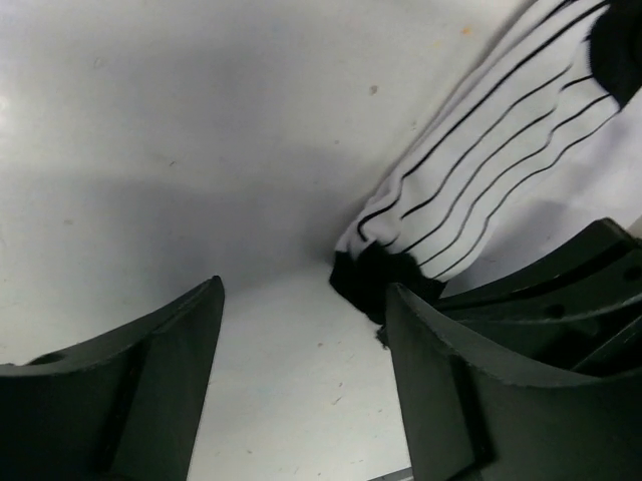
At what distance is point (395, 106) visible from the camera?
15.2cm

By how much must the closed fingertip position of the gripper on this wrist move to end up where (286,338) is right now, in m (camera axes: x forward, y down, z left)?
(0.044, 0.029, 0.010)

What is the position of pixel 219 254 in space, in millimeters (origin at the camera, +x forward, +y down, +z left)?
(151, 4, 38)

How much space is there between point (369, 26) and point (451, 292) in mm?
160

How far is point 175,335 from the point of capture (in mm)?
100

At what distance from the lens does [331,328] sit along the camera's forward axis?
0.670 feet

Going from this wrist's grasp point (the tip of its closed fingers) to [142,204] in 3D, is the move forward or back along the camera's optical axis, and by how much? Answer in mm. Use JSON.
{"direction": "back", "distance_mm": 21}

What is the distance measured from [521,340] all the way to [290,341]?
4.46 inches

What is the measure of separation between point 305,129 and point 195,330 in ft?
0.253

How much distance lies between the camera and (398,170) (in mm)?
164

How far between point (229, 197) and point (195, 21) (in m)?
0.056

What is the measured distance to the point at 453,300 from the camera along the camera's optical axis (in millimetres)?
202

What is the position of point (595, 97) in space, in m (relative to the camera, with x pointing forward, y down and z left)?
(0.175, -0.065, -0.124)

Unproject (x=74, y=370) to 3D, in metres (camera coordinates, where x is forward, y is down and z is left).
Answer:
(0.064, 0.021, 0.040)

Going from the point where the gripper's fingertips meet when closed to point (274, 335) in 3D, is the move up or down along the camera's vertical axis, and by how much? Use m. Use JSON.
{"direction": "down", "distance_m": 0.027}

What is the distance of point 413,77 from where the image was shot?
14.8cm

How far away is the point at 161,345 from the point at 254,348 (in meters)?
0.099

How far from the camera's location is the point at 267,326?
0.183 m

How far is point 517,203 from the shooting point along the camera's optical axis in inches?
8.67

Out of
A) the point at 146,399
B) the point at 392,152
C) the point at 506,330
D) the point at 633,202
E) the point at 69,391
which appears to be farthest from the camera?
the point at 633,202

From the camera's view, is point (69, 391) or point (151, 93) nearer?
point (69, 391)

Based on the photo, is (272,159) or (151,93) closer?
(151,93)

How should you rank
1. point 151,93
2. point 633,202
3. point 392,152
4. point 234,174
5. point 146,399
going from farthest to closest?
point 633,202, point 392,152, point 234,174, point 151,93, point 146,399

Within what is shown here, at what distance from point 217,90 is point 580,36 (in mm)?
148

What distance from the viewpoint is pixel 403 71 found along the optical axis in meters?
0.145

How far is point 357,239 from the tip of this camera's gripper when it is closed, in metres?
0.038

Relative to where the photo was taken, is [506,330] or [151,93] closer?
[151,93]
